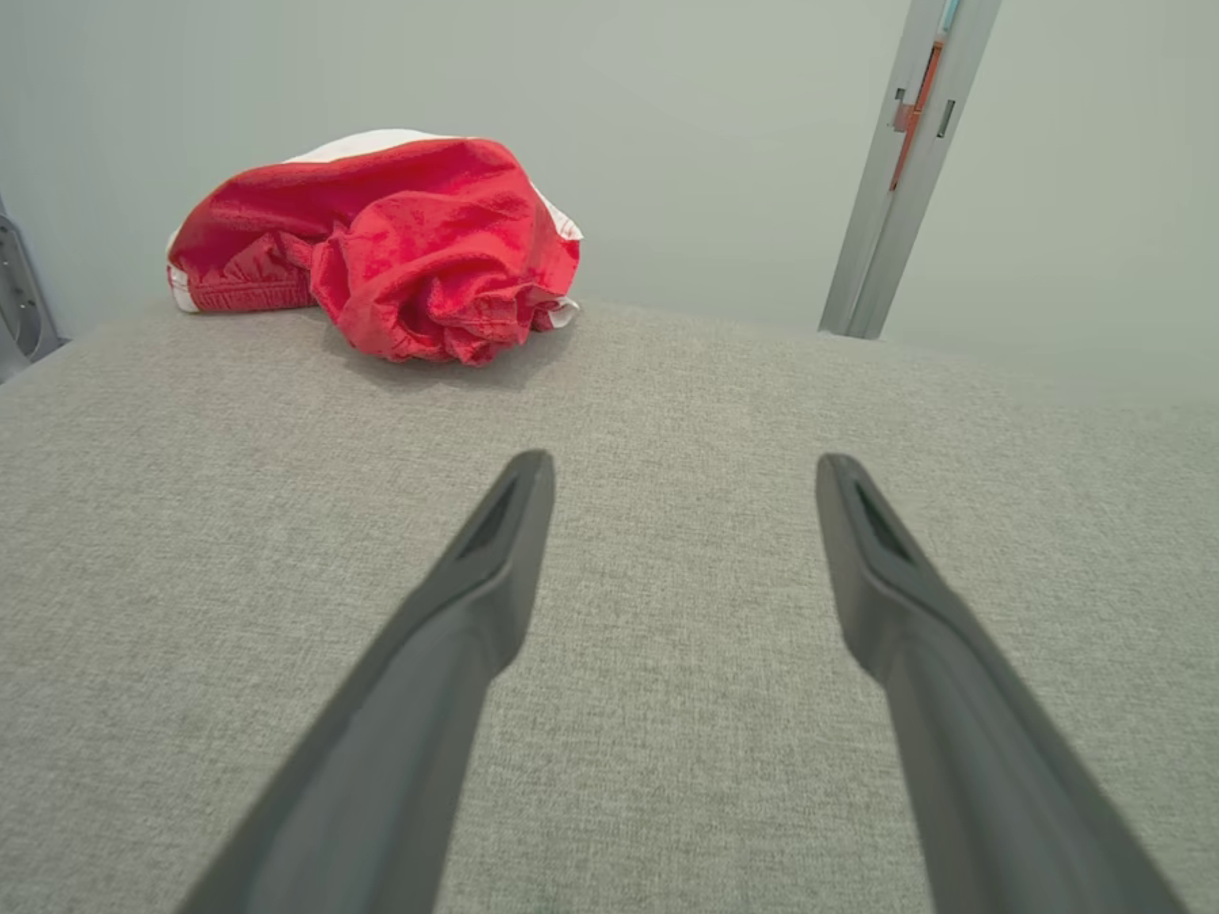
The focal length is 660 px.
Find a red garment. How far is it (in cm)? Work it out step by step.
Pixel: (408, 233)
Opposite edges: (179, 230), (578, 260)
Span in pixels = sqrt((578 - 179)^2 + (260 - 230)^2) = 400 px
Actual span ≈ 21.5 cm
Distance = focal length * actual span / span in pixels = 660 * 21.5 / 400 = 35.5 cm
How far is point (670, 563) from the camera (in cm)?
25.2
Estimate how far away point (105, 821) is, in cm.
16.2
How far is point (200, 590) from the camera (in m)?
0.219
